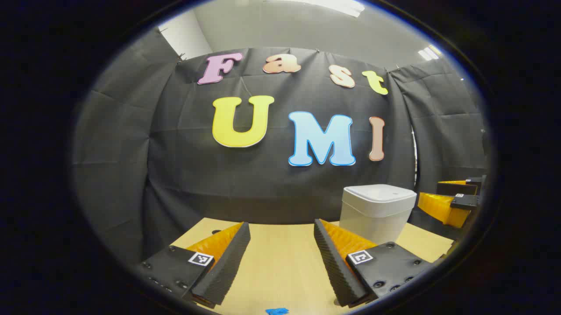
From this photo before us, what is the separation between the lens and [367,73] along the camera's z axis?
0.64m

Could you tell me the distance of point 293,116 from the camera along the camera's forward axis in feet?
2.21

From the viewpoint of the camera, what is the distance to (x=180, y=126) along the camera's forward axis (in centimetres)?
65.4

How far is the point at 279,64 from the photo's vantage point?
64.3cm

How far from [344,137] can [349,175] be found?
0.23m

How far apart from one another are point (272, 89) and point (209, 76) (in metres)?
0.44

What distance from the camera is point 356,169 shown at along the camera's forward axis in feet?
2.16

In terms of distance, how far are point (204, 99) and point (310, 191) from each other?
33.11 inches

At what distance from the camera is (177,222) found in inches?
26.91

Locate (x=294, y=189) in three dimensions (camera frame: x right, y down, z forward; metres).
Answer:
(0.075, 0.159, 0.693)

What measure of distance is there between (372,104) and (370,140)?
276 mm

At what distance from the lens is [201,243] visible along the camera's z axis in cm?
7.7

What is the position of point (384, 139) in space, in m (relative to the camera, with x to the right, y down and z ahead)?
(0.617, -0.150, 0.654)

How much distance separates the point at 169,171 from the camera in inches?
26.17

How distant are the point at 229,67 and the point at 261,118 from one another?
1.584 ft

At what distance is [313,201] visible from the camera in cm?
70.9

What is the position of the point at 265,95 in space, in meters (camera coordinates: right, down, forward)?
(-0.076, -0.397, 0.660)

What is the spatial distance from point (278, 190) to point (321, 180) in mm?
229
